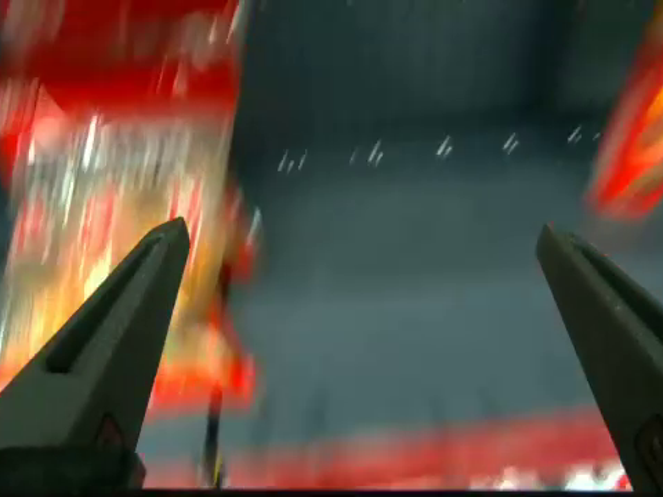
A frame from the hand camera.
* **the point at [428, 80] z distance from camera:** 0.45 metres
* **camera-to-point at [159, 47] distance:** 0.34 metres
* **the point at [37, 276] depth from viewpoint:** 0.30 metres
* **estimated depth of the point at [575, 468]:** 0.28 metres
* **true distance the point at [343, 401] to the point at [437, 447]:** 0.06 metres
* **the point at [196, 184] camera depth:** 0.32 metres
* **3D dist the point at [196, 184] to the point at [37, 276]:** 0.12 metres
